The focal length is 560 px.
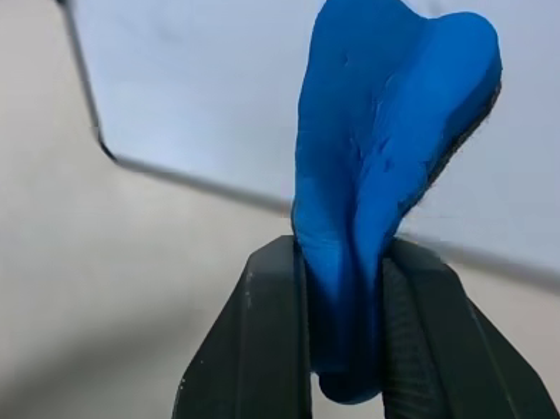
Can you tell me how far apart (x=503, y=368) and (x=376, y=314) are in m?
0.022

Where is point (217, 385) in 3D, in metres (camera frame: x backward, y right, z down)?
(-0.064, -0.007, 0.020)

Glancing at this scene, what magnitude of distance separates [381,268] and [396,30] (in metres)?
0.042

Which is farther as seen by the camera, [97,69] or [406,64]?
[97,69]

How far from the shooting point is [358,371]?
8.6 centimetres

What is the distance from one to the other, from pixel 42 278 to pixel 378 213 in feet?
0.780

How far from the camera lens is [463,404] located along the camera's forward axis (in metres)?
0.062

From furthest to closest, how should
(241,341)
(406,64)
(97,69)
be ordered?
1. (97,69)
2. (406,64)
3. (241,341)

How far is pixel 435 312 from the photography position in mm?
71

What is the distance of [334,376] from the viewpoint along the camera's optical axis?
8.7 centimetres

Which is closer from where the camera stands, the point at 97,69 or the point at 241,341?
the point at 241,341

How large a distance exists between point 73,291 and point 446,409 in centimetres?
24.0

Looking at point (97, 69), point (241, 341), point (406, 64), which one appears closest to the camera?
point (241, 341)

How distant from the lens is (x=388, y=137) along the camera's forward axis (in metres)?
0.090

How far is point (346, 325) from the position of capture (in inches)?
3.29

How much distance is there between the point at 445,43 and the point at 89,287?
224 mm

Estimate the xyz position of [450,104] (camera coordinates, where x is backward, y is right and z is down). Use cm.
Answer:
(-8.8, 2.7, -1.7)

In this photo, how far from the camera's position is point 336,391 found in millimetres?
88

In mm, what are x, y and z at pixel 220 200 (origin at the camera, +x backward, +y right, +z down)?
(-300, -32, -5)

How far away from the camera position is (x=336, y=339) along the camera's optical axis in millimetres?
84

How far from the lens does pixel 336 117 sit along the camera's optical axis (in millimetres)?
94
